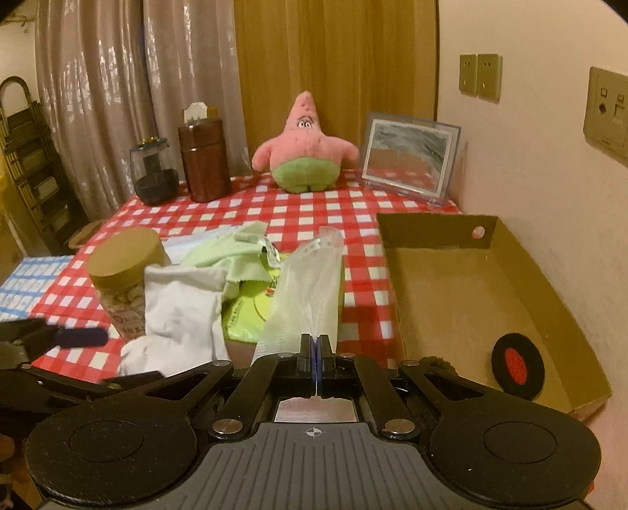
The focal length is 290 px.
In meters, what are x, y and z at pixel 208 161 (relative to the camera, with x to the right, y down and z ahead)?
(-0.241, -0.253, 0.606)

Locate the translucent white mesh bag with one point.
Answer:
(304, 286)

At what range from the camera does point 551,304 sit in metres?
0.268

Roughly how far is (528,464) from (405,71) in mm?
785

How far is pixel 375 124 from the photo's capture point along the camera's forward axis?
1.934ft

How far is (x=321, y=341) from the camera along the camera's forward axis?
127mm

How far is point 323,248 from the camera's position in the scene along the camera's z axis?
20.9 cm

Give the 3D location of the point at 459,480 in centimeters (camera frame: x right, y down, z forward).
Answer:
(2.8, 4.0, 4.1)

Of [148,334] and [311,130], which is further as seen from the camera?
[311,130]

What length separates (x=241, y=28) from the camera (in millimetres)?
515

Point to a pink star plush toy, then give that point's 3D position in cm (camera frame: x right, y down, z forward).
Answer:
(304, 149), at (-1.9, -25.7, 57.9)

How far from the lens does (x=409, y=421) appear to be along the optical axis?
0.203 feet

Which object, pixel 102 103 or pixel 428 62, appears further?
pixel 102 103

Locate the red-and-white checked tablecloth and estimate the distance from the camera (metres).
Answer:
(314, 204), 0.595 metres

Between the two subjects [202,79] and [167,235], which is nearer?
[167,235]

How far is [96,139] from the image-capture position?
139.0cm

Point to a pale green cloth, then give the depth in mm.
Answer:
(232, 257), 271 mm

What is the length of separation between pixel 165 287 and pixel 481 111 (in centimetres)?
57.5

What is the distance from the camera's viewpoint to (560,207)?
26.1cm

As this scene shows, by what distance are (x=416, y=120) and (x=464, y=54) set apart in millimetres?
193

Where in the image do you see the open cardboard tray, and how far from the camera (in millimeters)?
(440, 232), 429 millimeters

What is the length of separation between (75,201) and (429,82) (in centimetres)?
247.9

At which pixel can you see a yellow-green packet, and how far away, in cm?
(247, 310), 25.1 cm
